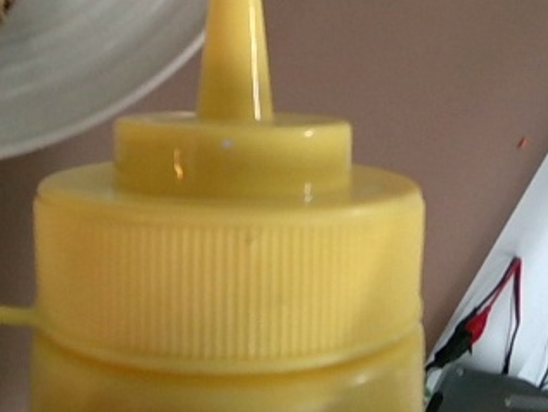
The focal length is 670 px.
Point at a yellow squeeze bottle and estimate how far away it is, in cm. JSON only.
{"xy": [226, 402], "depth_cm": 7.9}
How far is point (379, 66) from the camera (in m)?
0.32
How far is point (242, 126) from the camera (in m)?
0.09
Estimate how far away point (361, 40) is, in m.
0.30
